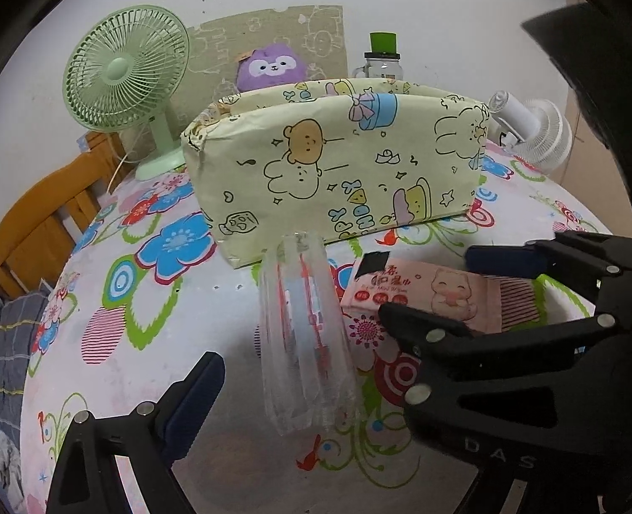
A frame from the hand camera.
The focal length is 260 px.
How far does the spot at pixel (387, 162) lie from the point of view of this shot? 14.2 cm
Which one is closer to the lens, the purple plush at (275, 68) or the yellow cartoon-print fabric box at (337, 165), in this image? the yellow cartoon-print fabric box
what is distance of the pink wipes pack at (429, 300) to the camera 12.5 cm
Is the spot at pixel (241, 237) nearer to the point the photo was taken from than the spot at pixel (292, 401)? no
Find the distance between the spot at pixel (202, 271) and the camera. 17.7 cm
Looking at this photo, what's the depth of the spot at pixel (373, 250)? 17.2 cm
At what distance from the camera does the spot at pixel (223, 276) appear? 17.1 cm
